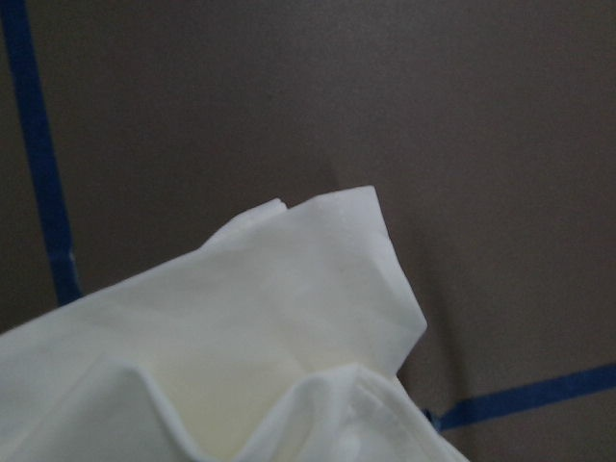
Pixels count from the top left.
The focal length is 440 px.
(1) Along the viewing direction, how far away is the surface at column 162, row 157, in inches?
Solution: 6.9
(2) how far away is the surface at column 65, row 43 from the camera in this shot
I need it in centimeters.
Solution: 17.3
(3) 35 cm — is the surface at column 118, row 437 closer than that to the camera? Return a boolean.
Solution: true
